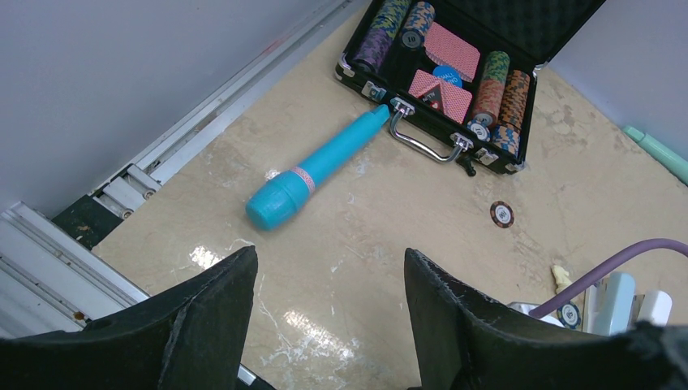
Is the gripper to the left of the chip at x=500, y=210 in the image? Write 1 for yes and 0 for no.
1
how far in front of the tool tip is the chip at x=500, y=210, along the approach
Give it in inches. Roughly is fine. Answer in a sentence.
Ignoring sideways offset, the chip at x=500, y=210 is ahead of the fingertips along the tool axis by 9 inches.
